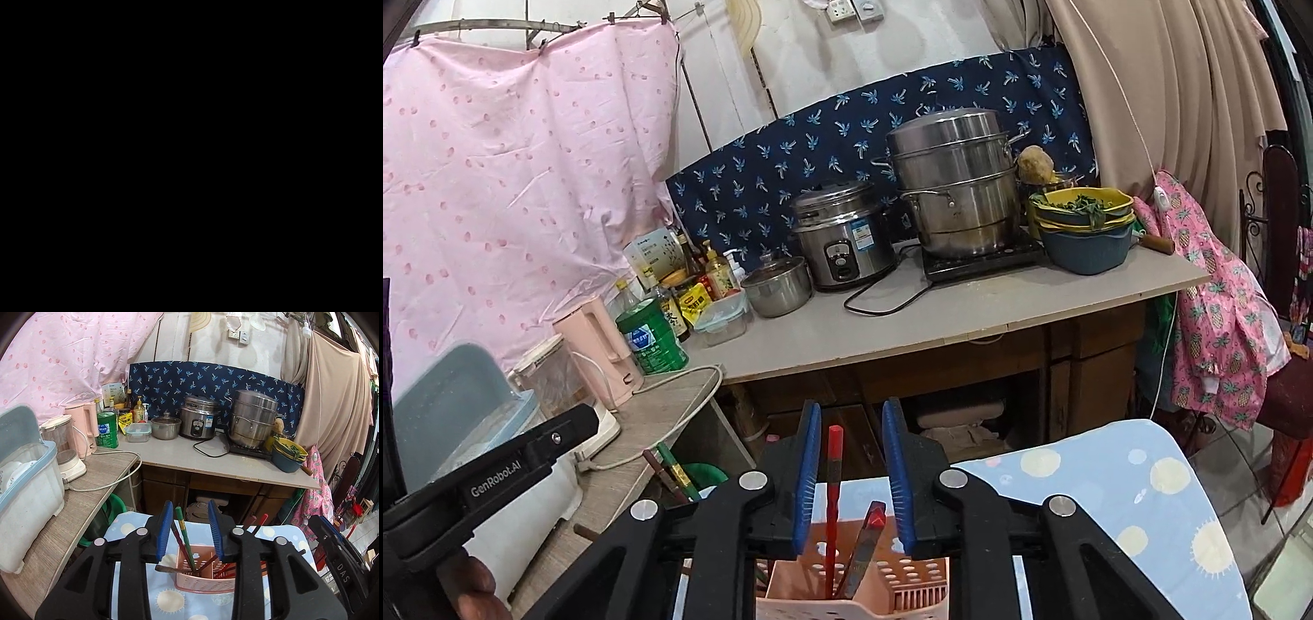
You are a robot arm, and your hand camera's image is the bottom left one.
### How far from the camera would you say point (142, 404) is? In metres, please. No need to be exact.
1.02 metres

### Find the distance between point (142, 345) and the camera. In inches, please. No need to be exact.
34 inches

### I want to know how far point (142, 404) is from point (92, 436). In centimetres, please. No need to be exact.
60 centimetres

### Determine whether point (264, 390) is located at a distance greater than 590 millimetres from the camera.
yes

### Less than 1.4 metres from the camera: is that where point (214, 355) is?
yes

